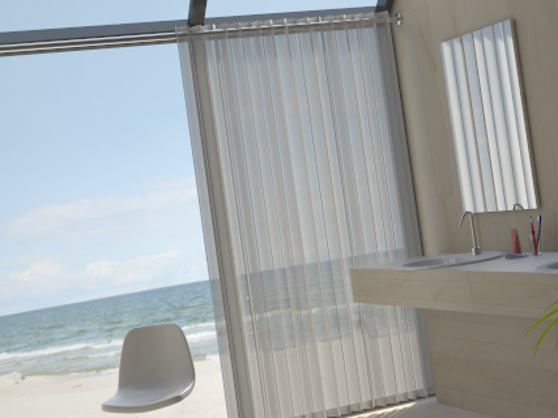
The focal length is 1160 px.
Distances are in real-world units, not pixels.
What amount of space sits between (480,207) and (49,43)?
2.23 metres

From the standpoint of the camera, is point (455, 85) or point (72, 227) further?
point (72, 227)

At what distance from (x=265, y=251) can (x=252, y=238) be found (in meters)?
0.10

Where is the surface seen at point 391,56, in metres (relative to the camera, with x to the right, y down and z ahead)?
(0.60, -0.82, 6.17)

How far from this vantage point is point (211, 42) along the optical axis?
5827 mm

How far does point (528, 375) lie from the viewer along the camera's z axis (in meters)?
5.26

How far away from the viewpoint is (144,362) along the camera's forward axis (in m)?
5.47

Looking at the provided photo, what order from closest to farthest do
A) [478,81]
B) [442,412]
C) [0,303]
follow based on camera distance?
[478,81]
[442,412]
[0,303]

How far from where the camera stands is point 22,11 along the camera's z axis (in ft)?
51.5

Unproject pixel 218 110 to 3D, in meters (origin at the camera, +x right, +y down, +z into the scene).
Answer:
(-0.30, -0.50, 5.84)

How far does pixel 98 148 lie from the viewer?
15883 millimetres

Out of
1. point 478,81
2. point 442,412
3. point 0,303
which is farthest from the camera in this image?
point 0,303

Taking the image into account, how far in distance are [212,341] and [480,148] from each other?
1090 cm

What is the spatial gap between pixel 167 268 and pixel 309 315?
10.2 meters

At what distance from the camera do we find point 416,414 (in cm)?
590

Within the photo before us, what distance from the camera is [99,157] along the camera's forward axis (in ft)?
52.1

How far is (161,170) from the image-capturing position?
1603 centimetres

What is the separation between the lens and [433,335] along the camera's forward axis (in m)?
6.06

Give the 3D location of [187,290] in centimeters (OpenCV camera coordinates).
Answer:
(-126, 112, 1607)

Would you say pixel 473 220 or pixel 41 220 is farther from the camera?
pixel 41 220

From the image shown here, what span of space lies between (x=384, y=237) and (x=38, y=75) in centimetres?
1053

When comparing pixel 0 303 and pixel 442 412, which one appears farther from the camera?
pixel 0 303

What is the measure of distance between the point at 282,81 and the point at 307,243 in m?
0.85
